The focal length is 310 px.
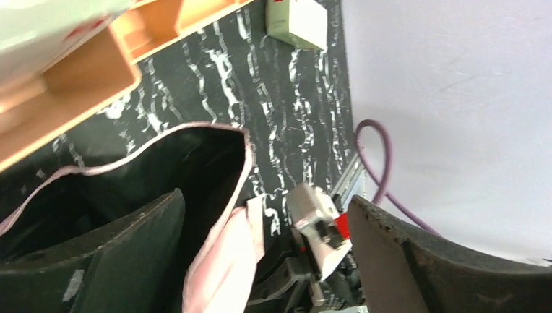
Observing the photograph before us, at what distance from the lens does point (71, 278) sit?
2.45 inches

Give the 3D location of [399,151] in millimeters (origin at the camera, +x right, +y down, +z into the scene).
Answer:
(288, -12, 737)

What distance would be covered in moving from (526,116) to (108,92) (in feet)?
2.284

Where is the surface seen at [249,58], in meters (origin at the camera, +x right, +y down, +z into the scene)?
(-0.031, -0.115, 0.366)

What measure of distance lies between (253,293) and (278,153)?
19.8 centimetres

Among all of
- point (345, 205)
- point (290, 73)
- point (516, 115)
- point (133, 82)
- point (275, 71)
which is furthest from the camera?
point (345, 205)

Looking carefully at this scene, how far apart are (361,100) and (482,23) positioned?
0.256 metres

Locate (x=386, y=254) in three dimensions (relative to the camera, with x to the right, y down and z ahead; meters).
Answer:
(0.033, 0.030, 0.095)

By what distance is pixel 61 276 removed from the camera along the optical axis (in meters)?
0.059

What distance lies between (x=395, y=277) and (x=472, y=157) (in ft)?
2.269

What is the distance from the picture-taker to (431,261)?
0.230 ft

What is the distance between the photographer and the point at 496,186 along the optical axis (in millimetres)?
671

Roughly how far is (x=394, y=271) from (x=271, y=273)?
223 mm

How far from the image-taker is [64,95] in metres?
0.170

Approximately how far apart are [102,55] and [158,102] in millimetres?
119

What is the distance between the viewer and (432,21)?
0.578 m

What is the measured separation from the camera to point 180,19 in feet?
0.771

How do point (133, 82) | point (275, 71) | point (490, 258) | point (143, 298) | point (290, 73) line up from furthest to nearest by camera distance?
point (290, 73) → point (275, 71) → point (133, 82) → point (143, 298) → point (490, 258)

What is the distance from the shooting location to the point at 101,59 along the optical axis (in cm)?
14.4

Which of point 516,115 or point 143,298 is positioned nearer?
point 143,298

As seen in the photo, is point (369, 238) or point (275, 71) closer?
point (369, 238)

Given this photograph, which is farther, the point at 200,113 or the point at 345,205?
the point at 345,205

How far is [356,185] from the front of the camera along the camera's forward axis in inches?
30.46
